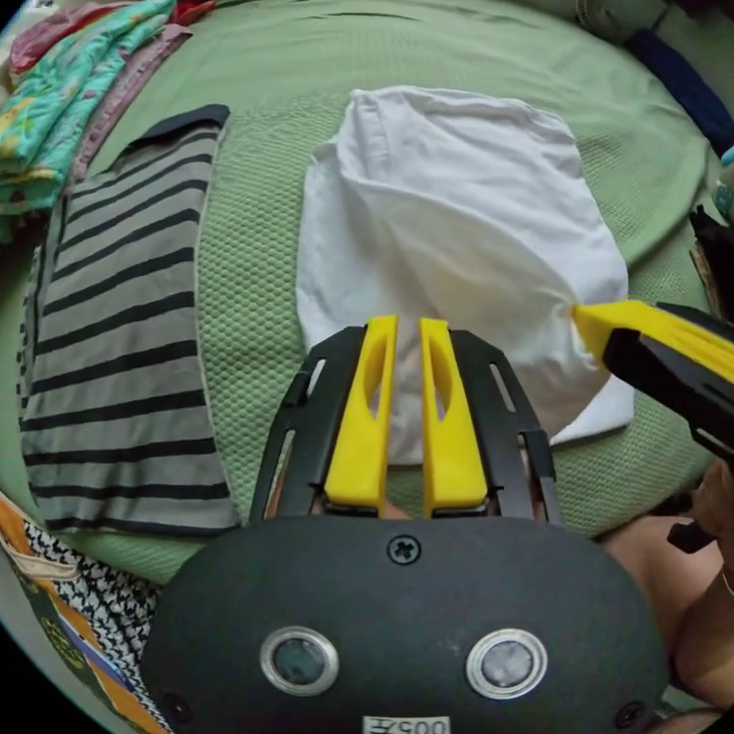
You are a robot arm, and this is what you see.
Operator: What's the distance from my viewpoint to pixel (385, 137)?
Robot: 7.8 in
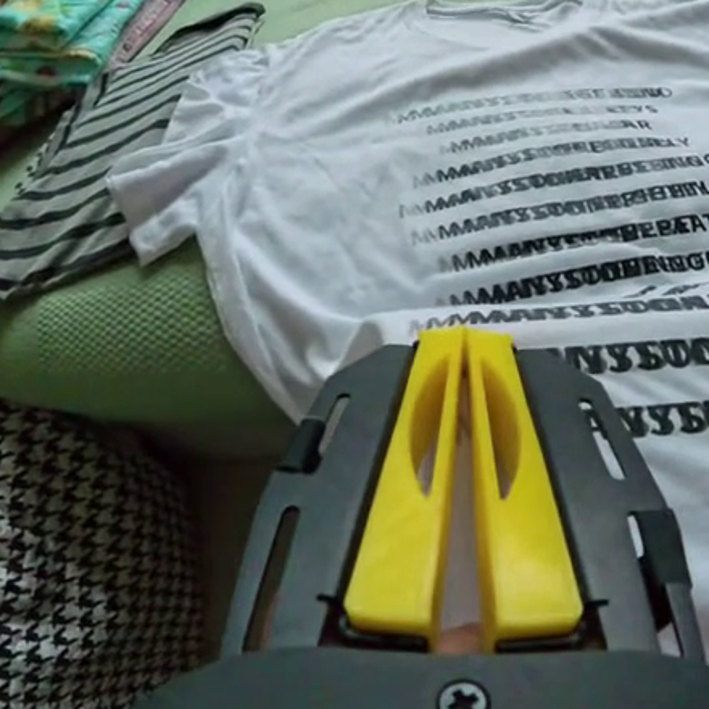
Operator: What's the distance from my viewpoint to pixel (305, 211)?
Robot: 13.6 in
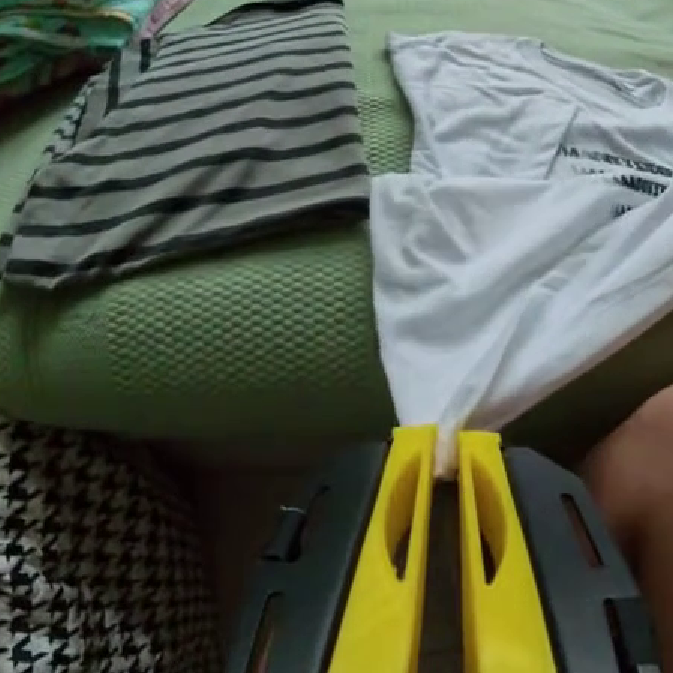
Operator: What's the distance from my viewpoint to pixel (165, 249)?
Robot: 12.1 in
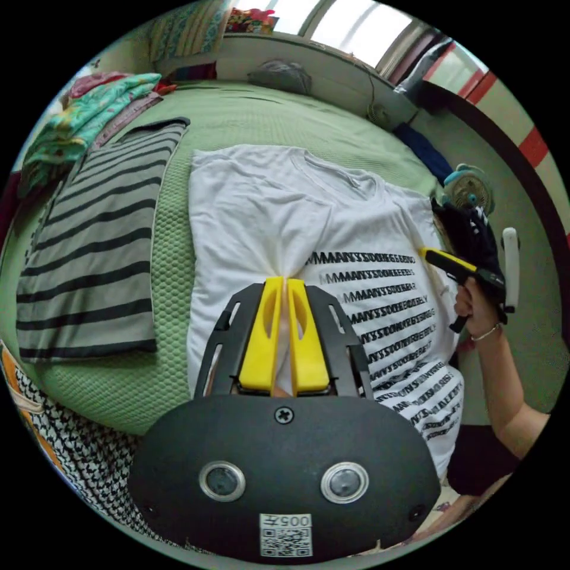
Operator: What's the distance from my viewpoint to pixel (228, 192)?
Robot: 7.2 in
